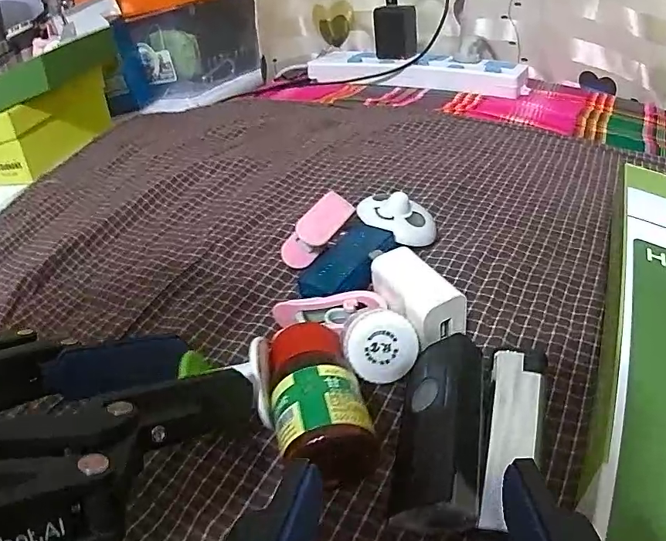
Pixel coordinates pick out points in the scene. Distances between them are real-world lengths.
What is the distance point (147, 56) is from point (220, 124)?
10.42 inches

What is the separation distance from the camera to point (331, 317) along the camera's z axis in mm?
188

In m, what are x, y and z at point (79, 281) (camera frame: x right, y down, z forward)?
(-0.160, 0.001, 0.270)

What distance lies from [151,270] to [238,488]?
0.506ft

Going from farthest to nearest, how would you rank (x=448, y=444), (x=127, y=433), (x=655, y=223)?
(x=655, y=223)
(x=448, y=444)
(x=127, y=433)

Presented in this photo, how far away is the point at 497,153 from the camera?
33.5 centimetres

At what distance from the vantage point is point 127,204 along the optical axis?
32.4 cm

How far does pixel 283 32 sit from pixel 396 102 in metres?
0.266

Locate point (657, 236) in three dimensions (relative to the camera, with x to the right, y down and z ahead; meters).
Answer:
(0.183, -0.027, 0.226)

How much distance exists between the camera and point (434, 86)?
48.1 cm

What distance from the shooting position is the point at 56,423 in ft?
0.320

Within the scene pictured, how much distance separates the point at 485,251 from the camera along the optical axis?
234mm

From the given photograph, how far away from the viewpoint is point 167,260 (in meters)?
0.270

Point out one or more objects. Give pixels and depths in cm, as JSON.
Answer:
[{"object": "power strip", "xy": [421, 71], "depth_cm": 48.3}, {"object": "white block", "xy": [515, 429], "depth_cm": 14.4}]

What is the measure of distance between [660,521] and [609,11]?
513 millimetres

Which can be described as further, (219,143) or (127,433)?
(219,143)

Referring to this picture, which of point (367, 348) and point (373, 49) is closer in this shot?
point (367, 348)

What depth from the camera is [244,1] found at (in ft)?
1.908
